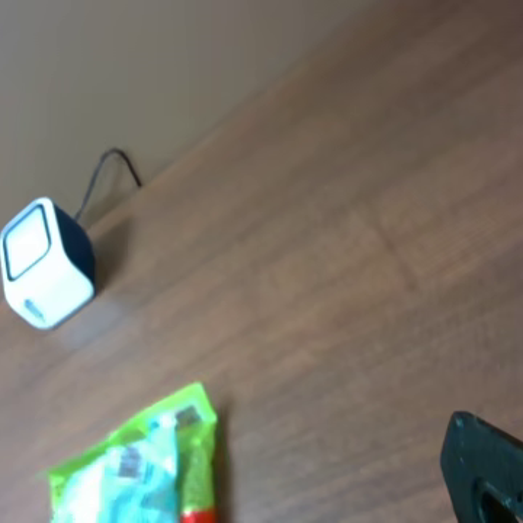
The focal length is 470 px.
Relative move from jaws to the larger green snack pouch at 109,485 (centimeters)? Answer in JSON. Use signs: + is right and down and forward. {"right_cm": -6.0, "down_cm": 15.3, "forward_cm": 11.4}
